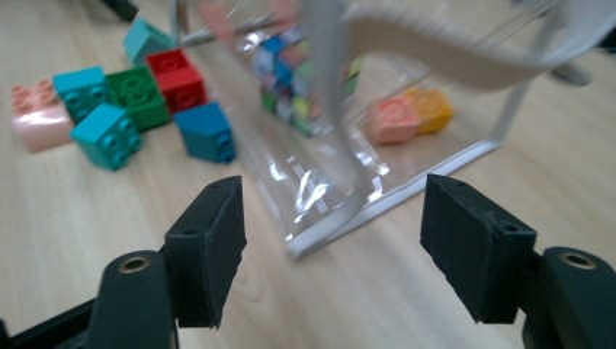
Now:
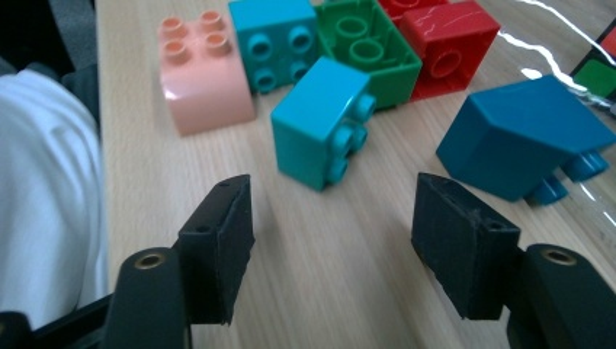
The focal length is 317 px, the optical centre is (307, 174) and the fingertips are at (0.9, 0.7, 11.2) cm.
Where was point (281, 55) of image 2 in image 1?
[88, 103]
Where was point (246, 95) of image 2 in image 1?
[69, 126]
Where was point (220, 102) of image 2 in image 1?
[52, 131]
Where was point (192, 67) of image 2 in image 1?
[32, 113]
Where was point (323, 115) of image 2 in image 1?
[96, 131]
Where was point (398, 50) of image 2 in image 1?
[155, 94]
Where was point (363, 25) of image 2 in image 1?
[139, 82]
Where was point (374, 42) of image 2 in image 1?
[142, 92]
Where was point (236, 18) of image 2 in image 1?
[57, 84]
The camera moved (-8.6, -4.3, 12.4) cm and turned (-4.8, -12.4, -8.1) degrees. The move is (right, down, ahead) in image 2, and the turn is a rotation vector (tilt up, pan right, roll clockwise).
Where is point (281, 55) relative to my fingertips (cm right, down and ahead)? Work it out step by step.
Same point in image 1: (88, 103)
Lens distortion: small
Corrected for the turn = (88, 103) rotated by (4.8, 12.4, 8.1) degrees = (186, 61)
Parallax in x = 186 - 281 = -95 px
Pixels from centre = 186 - 307 = -121 px
Depth = (focal length * move right - pixels from centre * move ahead) / parallax = (317 * (-8.6) - (-121) * 12.4) / (-95) = (-2726.2 - (-1500.4)) / (-95) = -1225.8 / (-95) = 12.9 cm
Right of the camera = (x - centre x) * depth / focal length = (281 - 307) * 12.9 / 317 = -1.1 cm
Down from the camera = (y - centre y) * depth / focal length = (55 - 174) * 12.9 / 317 = -4.8 cm
Offset = (right, down, depth) - fingertips = (-1.1, -4.8, 12.9) - (0.9, 0.7, 11.2) = (-2.0, -5.5, 1.7) cm
Between the fingers? no
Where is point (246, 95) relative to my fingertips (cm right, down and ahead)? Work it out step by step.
Same point in image 1: (69, 126)
Lens distortion: small
Corrected for the turn = (69, 126) rotated by (4.8, 12.4, 8.1) degrees = (169, 81)
Parallax in x = 169 - 246 = -77 px
Pixels from centre = 169 - 307 = -138 px
Depth = (focal length * move right - pixels from centre * move ahead) / parallax = (317 * (-8.6) - (-138) * 12.4) / (-77) = (-2726.2 - (-1711.2)) / (-77) = -1015 / (-77) = 13.2 cm
Right of the camera = (x - centre x) * depth / focal length = (246 - 307) * 13.2 / 317 = -2.5 cm
Down from the camera = (y - centre y) * depth / focal length = (95 - 174) * 13.2 / 317 = -3.3 cm
Offset = (right, down, depth) - fingertips = (-2.5, -3.3, 13.2) - (0.9, 0.7, 11.2) = (-3.4, -4.0, 2.0) cm
Between the fingers? no
